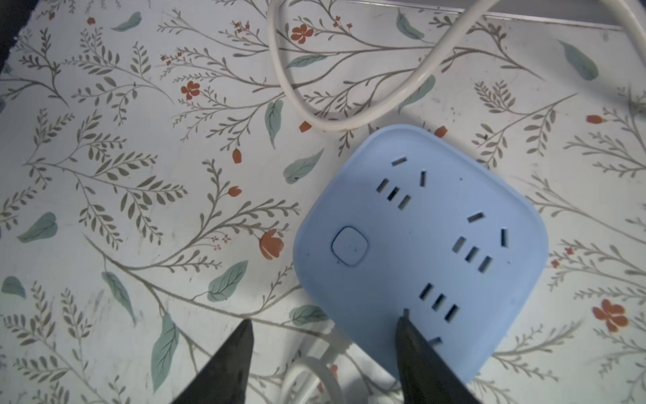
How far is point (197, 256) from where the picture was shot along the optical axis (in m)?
0.147

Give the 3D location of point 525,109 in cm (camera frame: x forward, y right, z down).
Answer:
(14.1, 12.5, -5.4)

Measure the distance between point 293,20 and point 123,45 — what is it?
145 millimetres

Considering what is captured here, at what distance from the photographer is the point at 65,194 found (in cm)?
16.8

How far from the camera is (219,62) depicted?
175mm

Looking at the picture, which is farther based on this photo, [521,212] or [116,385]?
[116,385]

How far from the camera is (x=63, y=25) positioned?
20.2 centimetres

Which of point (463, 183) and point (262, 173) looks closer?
point (463, 183)

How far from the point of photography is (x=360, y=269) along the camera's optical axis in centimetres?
10.6

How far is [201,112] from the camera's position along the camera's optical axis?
0.168 m

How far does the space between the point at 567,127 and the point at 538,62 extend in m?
0.044

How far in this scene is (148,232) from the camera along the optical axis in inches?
6.09

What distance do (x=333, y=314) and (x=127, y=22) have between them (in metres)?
0.273

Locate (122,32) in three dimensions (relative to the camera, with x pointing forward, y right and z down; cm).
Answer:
(19.2, -17.1, -13.5)

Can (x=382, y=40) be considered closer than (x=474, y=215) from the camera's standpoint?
No

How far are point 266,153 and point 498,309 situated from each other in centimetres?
14.8

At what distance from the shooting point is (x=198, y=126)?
0.166 meters
